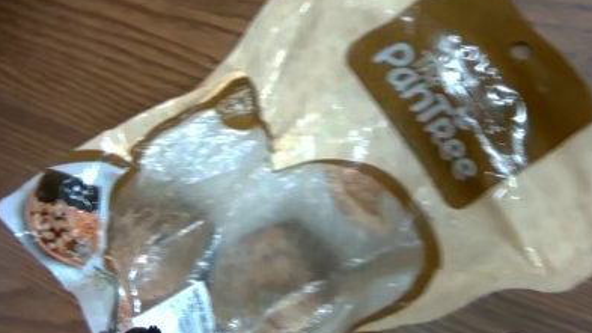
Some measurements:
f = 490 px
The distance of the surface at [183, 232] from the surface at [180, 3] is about 10.6 cm.
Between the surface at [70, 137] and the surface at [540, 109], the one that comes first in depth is the surface at [540, 109].
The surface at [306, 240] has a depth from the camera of 18.9 cm.
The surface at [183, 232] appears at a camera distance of 20.9 cm.
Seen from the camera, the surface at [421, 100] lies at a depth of 16.5 cm.
